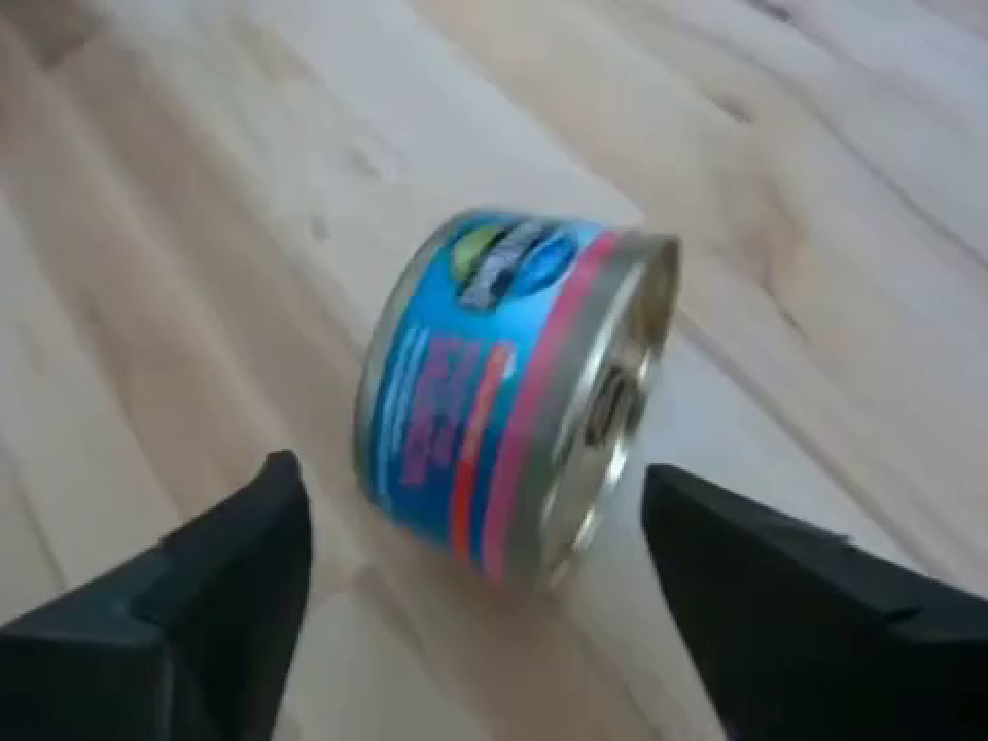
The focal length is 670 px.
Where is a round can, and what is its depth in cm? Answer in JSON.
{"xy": [521, 332], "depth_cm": 12.5}
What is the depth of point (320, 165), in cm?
24.4
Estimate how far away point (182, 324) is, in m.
0.238
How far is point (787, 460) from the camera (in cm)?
17.8
